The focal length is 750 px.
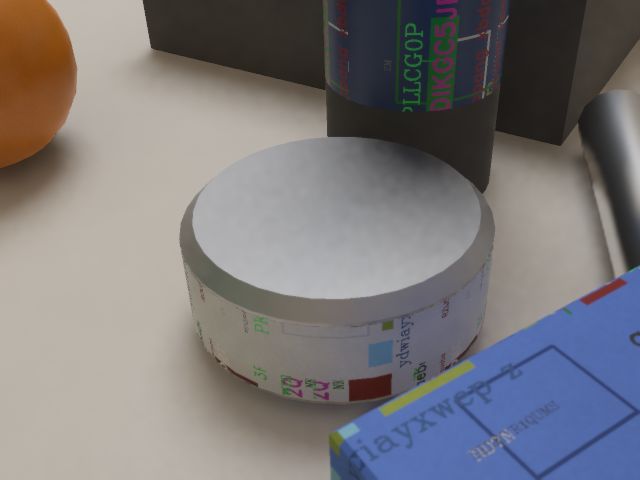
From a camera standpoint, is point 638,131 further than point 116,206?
No

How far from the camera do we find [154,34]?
1.250 feet

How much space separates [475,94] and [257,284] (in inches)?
4.10

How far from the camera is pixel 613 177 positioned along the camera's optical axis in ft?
0.765

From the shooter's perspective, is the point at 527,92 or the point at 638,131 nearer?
the point at 638,131

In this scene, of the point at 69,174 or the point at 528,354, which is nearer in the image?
the point at 528,354

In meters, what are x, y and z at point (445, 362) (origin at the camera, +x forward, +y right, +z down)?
(0.191, 0.032, 0.031)

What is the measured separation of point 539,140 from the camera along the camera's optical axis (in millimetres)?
296

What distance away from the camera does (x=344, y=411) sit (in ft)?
0.621

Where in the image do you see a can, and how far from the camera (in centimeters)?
[338, 268], 18.0 centimeters

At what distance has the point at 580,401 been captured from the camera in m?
0.096

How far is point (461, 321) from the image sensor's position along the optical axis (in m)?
0.187

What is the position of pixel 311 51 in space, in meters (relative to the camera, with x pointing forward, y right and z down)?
(0.333, -0.004, -0.084)

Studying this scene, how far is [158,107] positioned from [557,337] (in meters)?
0.261

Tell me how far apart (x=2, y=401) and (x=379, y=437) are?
139 mm

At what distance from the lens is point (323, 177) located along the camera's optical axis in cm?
21.4

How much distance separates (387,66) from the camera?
0.227 m

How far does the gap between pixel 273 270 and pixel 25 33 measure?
0.143 metres
